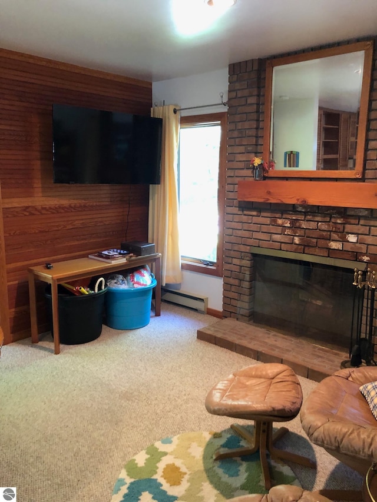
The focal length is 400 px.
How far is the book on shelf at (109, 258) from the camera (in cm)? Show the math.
Opposite edges: (88, 255), (130, 257)
Physical span ≈ 37.4 cm
Span in pixels = sqrt((130 - 88)^2 + (257 - 255)^2) = 42 px
Distance from the camera = focal length * physical span / span in pixels = 400 * 37.4 / 42 = 356.2 cm
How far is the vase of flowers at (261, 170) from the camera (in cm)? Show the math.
Opposite edges: (261, 157), (261, 180)
Physical span ≈ 19.4 cm
Span in pixels = 180 - 157 = 23 px
Distance from the camera = focal length * physical span / span in pixels = 400 * 19.4 / 23 = 337.4 cm
